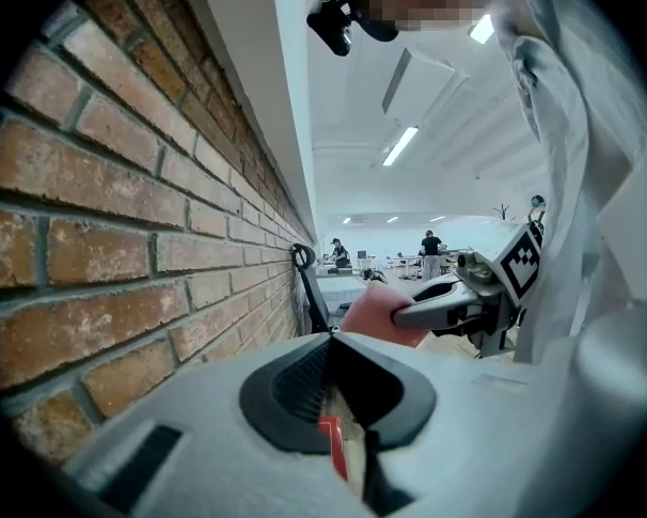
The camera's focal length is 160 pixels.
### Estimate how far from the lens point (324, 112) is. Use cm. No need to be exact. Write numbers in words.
two hundred five centimetres

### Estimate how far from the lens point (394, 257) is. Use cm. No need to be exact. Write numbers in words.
five hundred fifty-two centimetres

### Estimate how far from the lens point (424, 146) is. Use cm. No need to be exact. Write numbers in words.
two hundred eighty-four centimetres

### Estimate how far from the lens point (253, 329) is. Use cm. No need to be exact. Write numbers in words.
forty centimetres

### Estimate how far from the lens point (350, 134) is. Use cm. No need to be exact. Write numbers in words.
two hundred fifty-five centimetres

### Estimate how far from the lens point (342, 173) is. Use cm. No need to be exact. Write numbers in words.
three hundred ninety-three centimetres

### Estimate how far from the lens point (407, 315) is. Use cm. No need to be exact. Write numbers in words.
seventeen centimetres

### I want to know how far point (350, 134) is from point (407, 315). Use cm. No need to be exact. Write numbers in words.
three hundred forty-two centimetres

